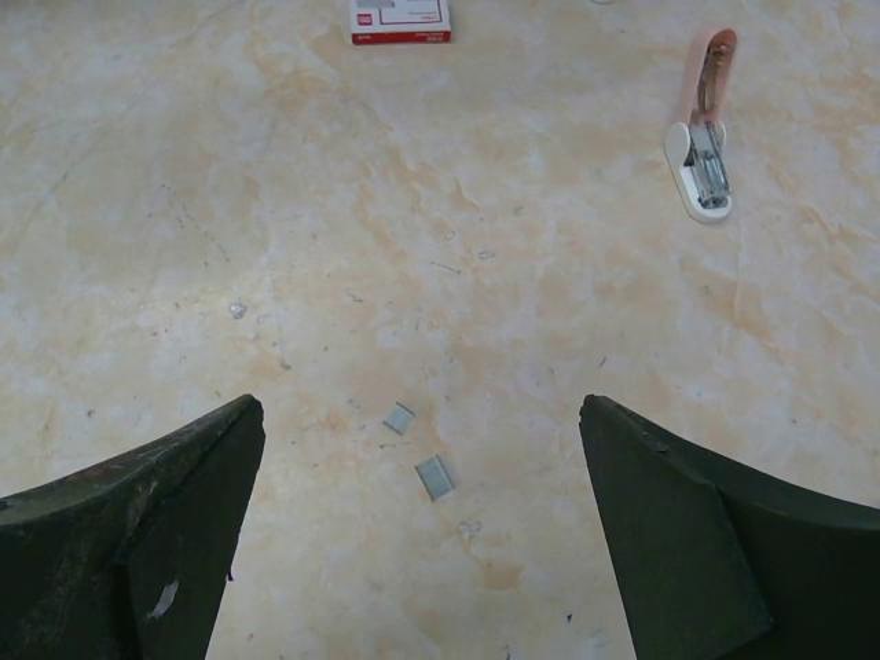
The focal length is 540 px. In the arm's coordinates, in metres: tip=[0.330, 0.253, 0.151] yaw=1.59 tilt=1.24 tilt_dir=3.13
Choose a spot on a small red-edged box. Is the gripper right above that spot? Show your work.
Small red-edged box: at (380, 21)
Spot straight below the gripper: (406, 470)
Offset right in the image: about -0.025 m
Offset up in the image: about 0.295 m
Image right, in the arm's axes = (cos(yaw), sin(yaw)) = (cos(1.59), sin(1.59)) = (-0.019, 1.000)
Image up, in the arm's axes = (-sin(yaw), cos(yaw)) = (-1.000, -0.019)
Move = offset right * image right + offset up * image up = -0.025 * (-0.019, 1.000) + 0.295 * (-1.000, -0.019) = (-0.295, -0.031) m
Goal = tip + move = (0.330, 0.253) + (-0.295, -0.031) = (0.035, 0.222) m
Length of the move = sqrt((-0.295)^2 + (-0.031)^2) = 0.297 m
Lined up (within 0.02 m)? 0.297 >= 0.02, so no
